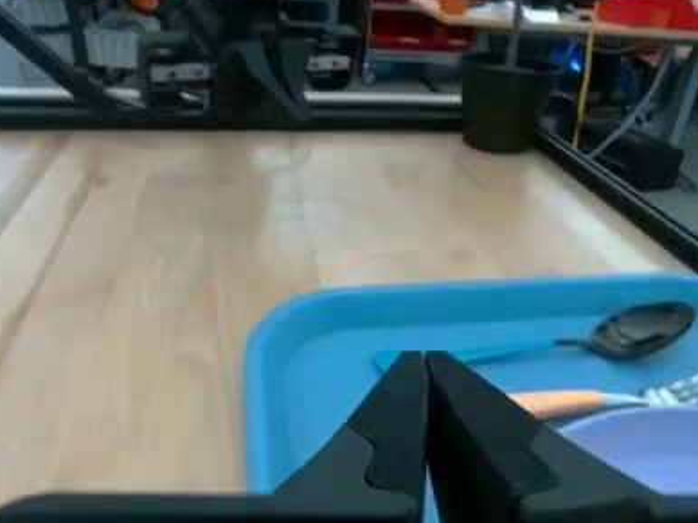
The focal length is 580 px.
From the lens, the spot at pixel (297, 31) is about 456 mm away.
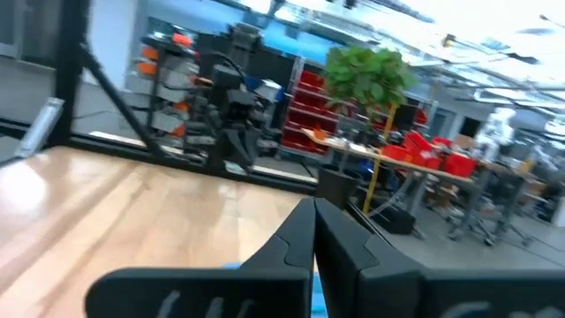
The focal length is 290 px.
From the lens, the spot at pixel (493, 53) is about 4358 mm away.
